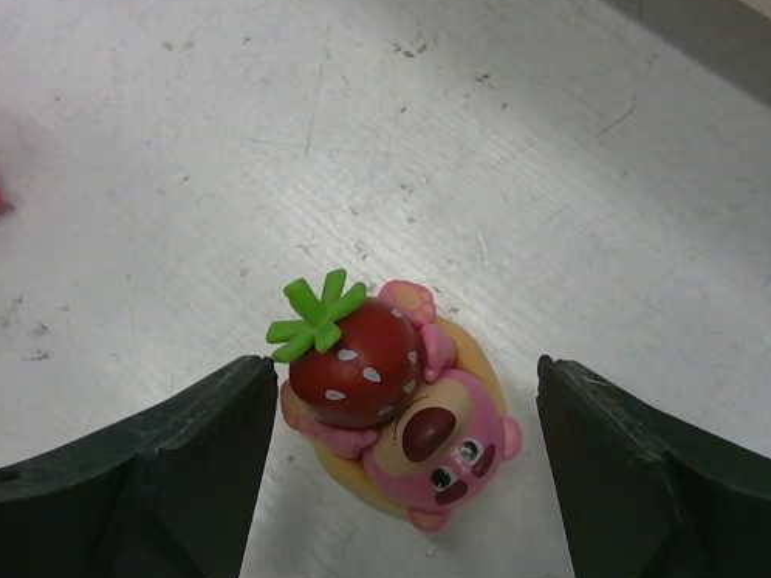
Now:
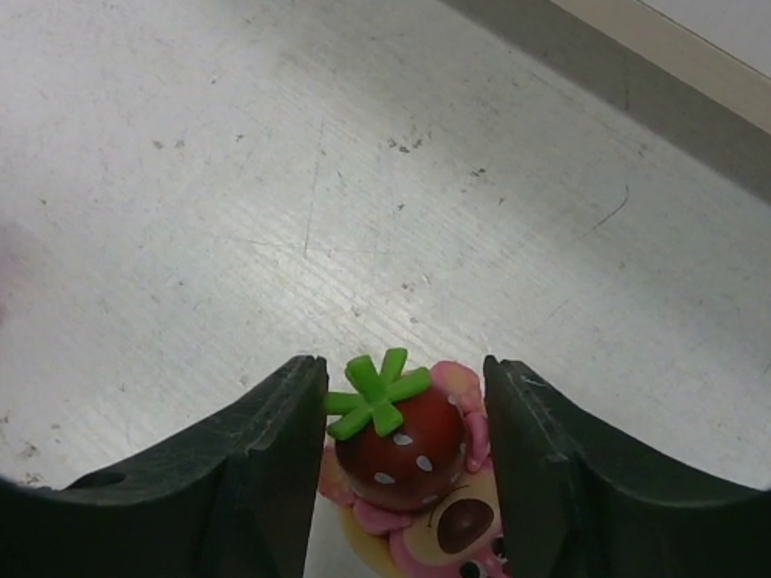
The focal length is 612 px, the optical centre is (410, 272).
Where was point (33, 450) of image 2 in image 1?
[44, 329]
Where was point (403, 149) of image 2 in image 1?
[407, 54]
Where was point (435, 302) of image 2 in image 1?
[433, 203]
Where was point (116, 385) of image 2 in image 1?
[122, 272]
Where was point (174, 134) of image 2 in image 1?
[183, 35]
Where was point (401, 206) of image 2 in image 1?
[403, 110]
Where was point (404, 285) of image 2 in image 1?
[403, 186]
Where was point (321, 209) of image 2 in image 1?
[324, 111]
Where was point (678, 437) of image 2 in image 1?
[672, 344]
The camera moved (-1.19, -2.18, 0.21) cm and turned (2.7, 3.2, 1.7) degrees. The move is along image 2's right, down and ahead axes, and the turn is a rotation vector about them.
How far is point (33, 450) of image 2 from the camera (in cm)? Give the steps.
Same point in image 1: (44, 329)
Lens distortion: small
With the camera's turn undone = (44, 329) rotated by (-2.7, -3.2, -1.7) degrees = (-4, 373)
Shift in y = 373 - 450 = -77 px
Pixels from centre = 373 - 272 = 101 px
Depth = (focal length · move down - pixels from centre · move ahead) / shift = (612 · (-2.18) - 101 · 0.21) / (-77) = (-1334.16 - 21.21) / (-77) = -1355.37 / (-77) = 17.6 cm
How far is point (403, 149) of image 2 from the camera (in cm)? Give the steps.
Same point in image 1: (407, 54)
Lens distortion: small
With the camera's turn undone = (407, 54) rotated by (-2.7, -3.2, -1.7) degrees = (367, 86)
Shift in y = 86 - 149 = -63 px
Pixels from centre = 86 - 272 = -186 px
Depth = (focal length · move down - pixels from centre · move ahead) / shift = (612 · (-2.18) - (-186) · 0.21) / (-63) = (-1334.16 - (-39.06)) / (-63) = -1295.1 / (-63) = 20.6 cm
